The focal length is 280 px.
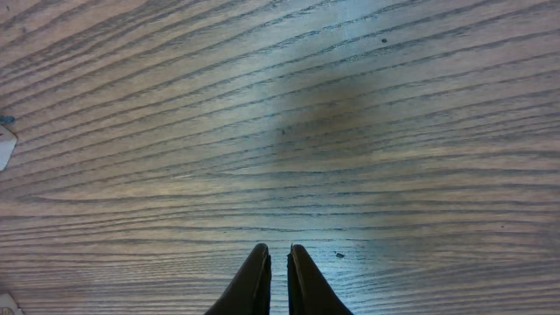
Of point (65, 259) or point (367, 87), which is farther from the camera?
point (65, 259)

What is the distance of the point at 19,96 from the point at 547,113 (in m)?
0.295

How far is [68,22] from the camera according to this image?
0.526 ft

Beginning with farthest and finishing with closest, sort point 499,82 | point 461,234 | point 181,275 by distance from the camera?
1. point 181,275
2. point 461,234
3. point 499,82

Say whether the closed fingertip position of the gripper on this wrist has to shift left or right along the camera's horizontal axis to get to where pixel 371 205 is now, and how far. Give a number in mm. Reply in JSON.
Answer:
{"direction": "right", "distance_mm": 53}

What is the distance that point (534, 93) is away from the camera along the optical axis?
133 mm

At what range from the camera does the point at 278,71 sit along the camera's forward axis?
149mm

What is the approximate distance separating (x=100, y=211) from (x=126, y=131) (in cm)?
6.1

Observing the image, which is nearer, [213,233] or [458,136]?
[458,136]

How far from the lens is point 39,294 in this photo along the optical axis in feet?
0.716

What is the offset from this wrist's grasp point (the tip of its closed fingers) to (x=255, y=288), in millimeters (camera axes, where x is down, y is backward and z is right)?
(-4, 30, -5)

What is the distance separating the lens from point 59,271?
0.209 m

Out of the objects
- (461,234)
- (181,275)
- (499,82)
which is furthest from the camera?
(181,275)

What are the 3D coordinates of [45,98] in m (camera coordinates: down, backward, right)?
(-0.036, -0.175, -0.145)

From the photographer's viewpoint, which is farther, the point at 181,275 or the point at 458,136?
the point at 181,275

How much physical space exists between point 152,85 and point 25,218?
0.143 meters

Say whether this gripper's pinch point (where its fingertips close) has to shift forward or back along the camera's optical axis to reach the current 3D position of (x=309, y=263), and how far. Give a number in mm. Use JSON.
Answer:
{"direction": "back", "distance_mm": 17}

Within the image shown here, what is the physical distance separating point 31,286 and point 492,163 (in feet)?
1.063

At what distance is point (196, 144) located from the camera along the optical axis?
16.7 cm

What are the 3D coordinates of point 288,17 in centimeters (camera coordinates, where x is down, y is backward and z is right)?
(-7.0, -14.2, 0.5)

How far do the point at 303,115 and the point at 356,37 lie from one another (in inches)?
1.83

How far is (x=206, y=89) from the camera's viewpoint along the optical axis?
15.8 cm

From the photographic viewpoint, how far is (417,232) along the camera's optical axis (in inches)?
6.30

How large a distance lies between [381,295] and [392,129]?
0.103 metres

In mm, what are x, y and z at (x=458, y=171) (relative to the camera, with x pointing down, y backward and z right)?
(8, -148, 95)

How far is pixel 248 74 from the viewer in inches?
5.99

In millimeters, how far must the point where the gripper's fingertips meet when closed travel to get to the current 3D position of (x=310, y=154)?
75
